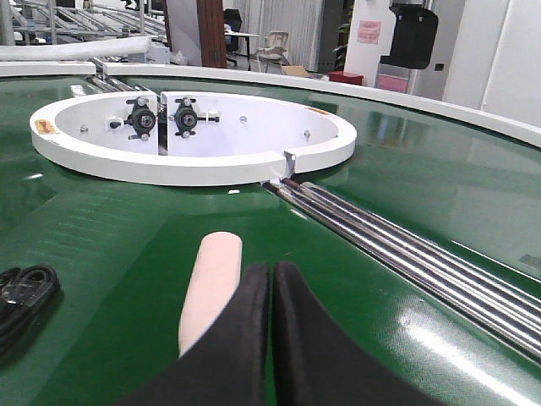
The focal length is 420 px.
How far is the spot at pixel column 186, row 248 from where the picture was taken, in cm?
It's 46.9 cm away.
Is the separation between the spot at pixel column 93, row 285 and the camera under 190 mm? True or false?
False.
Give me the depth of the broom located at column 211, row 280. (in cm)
Roughly 32.1 cm.
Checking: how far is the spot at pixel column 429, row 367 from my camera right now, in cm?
I'd estimate 33.5 cm.
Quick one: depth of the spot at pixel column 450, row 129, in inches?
Somewhere near 45.8 in.
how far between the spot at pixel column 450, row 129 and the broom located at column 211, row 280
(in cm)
Best guess: 103.0 cm.
